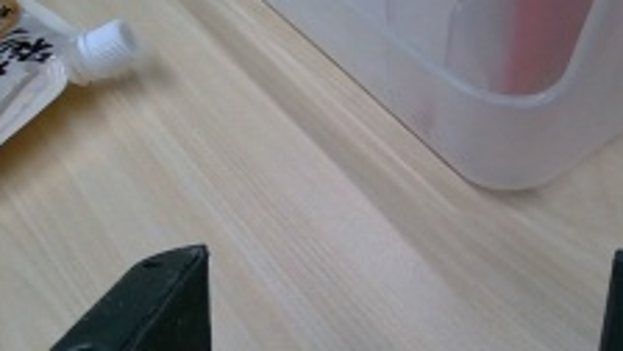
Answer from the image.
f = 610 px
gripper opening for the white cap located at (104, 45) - 27mm.
